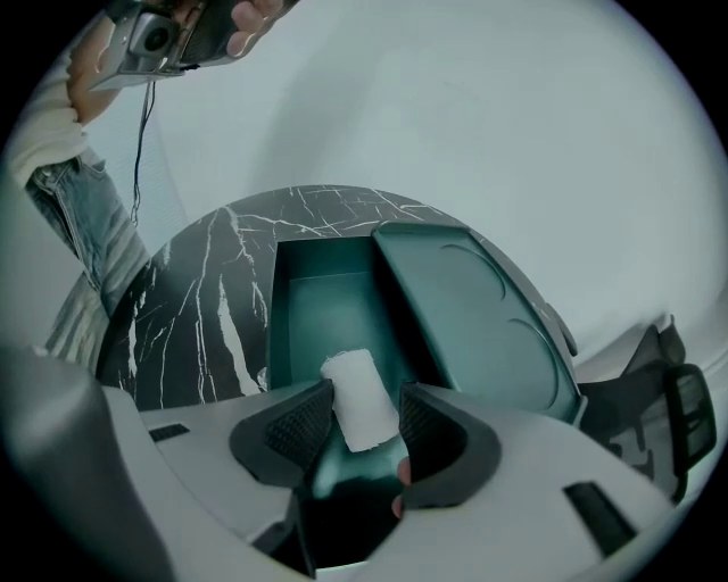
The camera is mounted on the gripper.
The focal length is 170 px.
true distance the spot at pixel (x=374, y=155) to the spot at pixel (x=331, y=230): 40.6 cm.
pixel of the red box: Not in the image.
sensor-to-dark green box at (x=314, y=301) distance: 17.8 cm.
